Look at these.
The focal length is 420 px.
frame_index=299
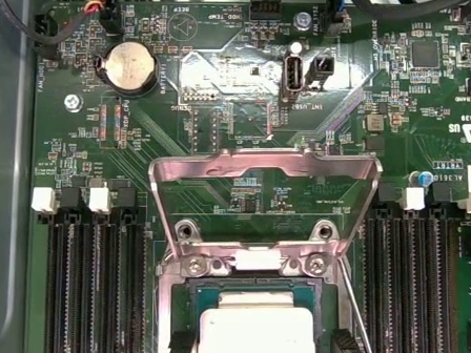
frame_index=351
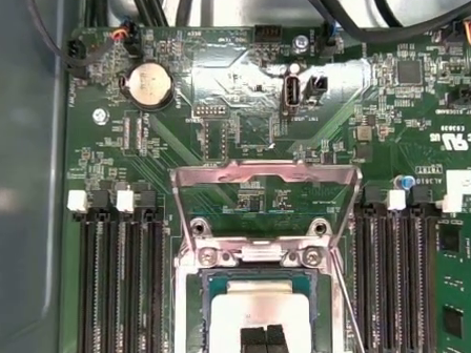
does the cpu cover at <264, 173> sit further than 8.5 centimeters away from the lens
yes
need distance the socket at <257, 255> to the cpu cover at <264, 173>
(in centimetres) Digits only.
3.7
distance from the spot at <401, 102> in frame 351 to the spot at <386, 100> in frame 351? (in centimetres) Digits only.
0.7
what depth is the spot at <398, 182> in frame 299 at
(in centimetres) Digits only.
17.0
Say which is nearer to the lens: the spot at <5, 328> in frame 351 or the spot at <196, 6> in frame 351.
spot at <5, 328> in frame 351
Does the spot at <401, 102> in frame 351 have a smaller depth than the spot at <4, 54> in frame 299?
no
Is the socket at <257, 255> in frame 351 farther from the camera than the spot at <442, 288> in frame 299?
yes
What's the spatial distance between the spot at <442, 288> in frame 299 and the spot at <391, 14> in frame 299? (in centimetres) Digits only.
11.0
